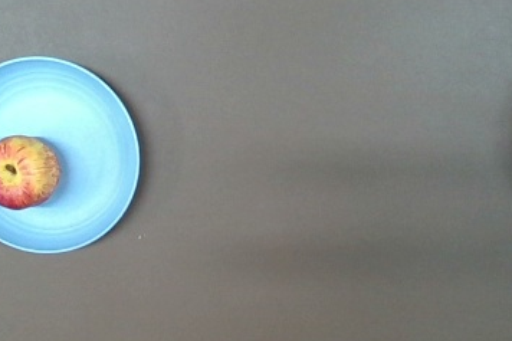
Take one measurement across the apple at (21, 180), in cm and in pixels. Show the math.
Actual size ≈ 6.7 cm
Edge pixels: (11, 137), (28, 206)
Size in the image = √((28 - 11)² + (206 - 137)²) = 71 px
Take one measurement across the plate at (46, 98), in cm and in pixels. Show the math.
Actual size ≈ 19.9 cm
Edge pixels: (41, 56), (41, 252)
Size in the image = 252 - 56 = 196 px
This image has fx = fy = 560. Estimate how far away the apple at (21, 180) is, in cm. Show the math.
Distance from the camera = focal length · actual size / size in the image = 560 · 6.7 / 71 = 52.8 cm
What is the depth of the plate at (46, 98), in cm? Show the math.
Distance from the camera = focal length · actual size / size in the image = 560 · 19.9 / 196 = 56.9 cm
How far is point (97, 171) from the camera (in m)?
0.58
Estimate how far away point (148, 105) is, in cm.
57.4
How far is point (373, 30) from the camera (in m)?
0.56
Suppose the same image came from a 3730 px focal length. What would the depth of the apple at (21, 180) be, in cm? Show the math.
Distance from the camera = focal length · actual size / size in the image = 3730 · 6.7 / 71 = 352.0 cm
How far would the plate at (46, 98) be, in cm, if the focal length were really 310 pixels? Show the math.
Distance from the camera = focal length · actual size / size in the image = 310 · 19.9 / 196 = 31.5 cm
